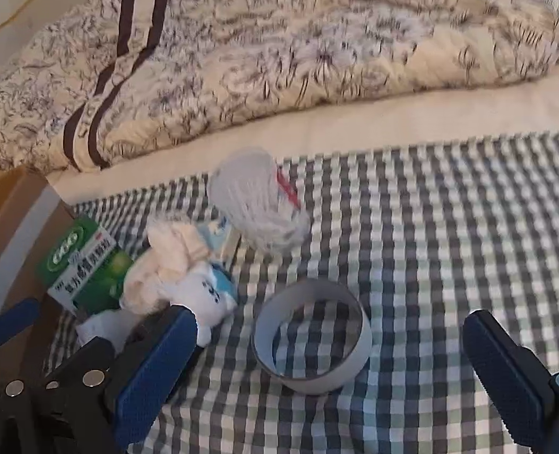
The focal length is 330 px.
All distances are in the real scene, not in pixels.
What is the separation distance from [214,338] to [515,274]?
254mm

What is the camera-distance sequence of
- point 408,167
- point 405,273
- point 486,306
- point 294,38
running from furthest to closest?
1. point 294,38
2. point 408,167
3. point 405,273
4. point 486,306

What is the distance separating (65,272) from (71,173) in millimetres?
488

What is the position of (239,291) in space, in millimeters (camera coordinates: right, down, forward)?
(-37, 59, 292)

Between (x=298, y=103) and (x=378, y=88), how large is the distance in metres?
0.114

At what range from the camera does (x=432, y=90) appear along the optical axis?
0.387 metres

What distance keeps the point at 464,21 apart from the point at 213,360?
51.8cm

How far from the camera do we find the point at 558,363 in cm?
15.0

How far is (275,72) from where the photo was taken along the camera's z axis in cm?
42.1

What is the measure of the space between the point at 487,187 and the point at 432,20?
0.277 metres

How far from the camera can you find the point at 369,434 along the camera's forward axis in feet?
0.566

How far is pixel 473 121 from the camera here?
325 mm

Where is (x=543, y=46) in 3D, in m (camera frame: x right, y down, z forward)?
(0.343, -0.245, 0.280)

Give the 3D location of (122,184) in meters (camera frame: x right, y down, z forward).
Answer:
(-0.270, -0.069, 0.509)

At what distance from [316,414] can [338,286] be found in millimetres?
96

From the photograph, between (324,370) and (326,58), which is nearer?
(324,370)

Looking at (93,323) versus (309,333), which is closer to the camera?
(309,333)

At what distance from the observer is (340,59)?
1.289ft

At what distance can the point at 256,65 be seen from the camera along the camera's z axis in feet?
1.429

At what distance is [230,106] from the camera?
452 mm

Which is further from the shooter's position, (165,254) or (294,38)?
(294,38)

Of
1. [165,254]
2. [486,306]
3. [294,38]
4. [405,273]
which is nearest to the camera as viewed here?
[486,306]

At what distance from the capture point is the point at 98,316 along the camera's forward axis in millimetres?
276
